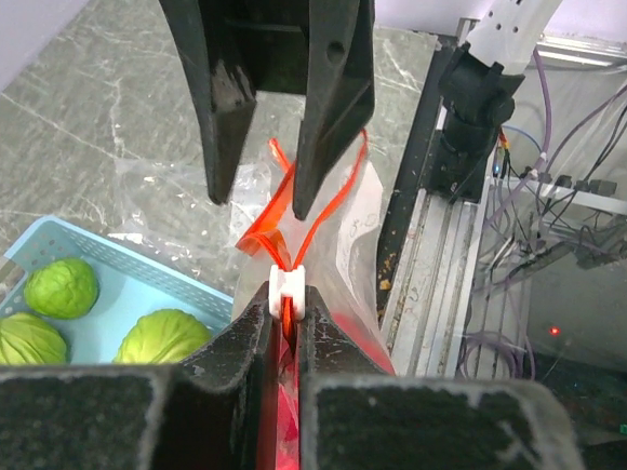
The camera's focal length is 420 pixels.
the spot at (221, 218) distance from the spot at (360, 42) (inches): 16
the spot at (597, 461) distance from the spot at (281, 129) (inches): 32
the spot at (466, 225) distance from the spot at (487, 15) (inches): 9
